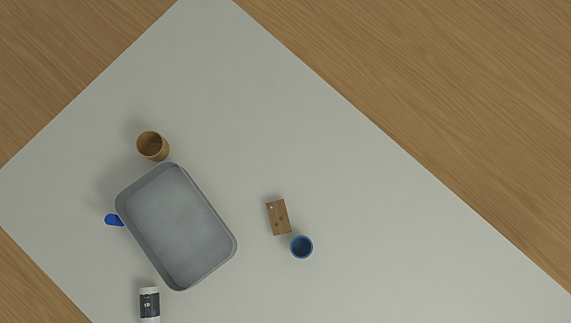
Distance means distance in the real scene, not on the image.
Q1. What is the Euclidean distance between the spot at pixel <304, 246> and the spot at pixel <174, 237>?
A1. 32cm.

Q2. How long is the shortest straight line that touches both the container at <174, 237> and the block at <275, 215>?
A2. 9cm.

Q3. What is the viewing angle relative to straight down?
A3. 10 degrees.

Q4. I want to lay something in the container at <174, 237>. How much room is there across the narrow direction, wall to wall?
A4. 18cm.

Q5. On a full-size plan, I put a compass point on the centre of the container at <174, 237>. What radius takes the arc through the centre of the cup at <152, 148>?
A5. 21cm.

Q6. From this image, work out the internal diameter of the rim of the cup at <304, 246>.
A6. 5cm.

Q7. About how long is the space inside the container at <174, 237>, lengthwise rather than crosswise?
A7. 28cm.

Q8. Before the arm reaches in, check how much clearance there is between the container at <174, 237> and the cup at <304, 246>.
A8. 13cm.

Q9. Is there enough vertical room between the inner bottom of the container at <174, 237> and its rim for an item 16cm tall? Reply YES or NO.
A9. NO.

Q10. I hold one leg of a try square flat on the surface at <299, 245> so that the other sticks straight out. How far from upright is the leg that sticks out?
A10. 0 degrees.

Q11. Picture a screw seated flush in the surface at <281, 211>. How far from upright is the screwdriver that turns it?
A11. 0 degrees.

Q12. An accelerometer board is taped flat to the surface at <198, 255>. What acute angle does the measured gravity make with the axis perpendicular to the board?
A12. 0 degrees.

